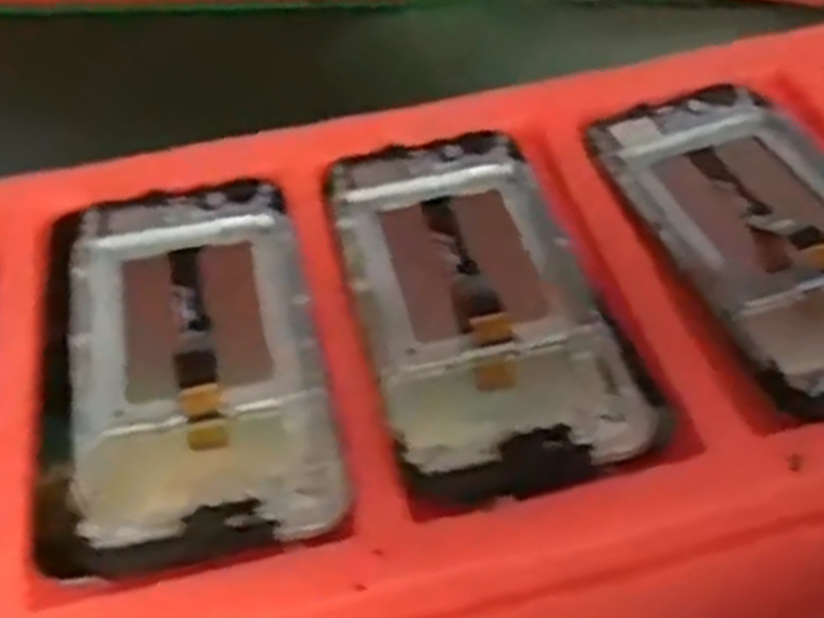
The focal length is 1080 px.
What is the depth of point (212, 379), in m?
0.342
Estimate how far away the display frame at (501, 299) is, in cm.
35.7
